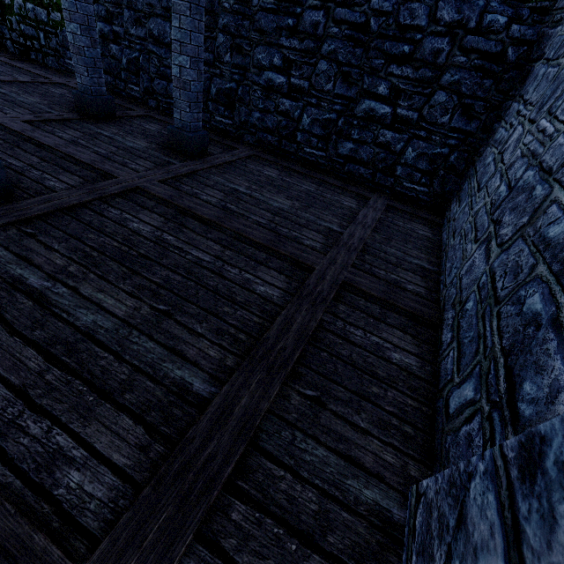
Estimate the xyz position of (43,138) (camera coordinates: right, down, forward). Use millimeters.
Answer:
(-3682, -2212, 4355)

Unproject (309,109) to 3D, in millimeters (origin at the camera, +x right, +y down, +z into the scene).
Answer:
(568, -3525, 5770)

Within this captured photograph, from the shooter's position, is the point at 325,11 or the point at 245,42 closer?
the point at 325,11

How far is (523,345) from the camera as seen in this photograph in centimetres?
148

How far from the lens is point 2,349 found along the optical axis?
177 cm

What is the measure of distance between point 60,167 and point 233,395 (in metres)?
4.06

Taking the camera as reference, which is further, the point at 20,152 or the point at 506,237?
the point at 20,152

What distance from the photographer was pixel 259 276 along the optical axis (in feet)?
9.45

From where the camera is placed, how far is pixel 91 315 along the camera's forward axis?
6.88ft

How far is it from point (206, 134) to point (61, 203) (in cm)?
307

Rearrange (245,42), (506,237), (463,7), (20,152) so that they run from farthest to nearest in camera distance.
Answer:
(245,42), (463,7), (20,152), (506,237)

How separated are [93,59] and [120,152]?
7.77 ft

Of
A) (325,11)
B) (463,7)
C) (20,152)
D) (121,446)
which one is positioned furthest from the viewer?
(325,11)

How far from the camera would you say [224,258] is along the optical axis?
2984mm

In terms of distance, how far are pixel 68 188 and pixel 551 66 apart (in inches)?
233

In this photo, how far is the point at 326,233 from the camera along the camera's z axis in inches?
155

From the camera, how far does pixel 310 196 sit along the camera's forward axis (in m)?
4.93

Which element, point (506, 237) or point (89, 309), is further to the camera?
point (506, 237)

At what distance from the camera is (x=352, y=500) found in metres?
1.53

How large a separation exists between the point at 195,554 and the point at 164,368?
982mm

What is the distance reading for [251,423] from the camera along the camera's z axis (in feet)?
5.57

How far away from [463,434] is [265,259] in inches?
88.3

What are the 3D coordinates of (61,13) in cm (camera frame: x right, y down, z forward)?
(-622, -756, 795)
